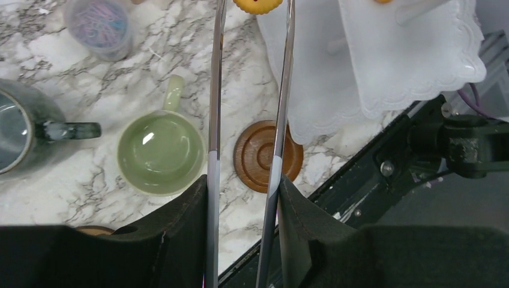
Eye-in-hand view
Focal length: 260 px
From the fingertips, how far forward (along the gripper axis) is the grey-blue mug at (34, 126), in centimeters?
7.8cm
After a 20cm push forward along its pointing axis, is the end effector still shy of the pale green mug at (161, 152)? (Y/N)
N
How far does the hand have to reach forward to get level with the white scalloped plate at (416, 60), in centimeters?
18.4cm
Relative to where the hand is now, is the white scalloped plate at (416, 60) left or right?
Right
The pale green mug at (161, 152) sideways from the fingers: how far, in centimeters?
Left by 11.1cm
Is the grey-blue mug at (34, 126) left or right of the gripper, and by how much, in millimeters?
Left by 186mm
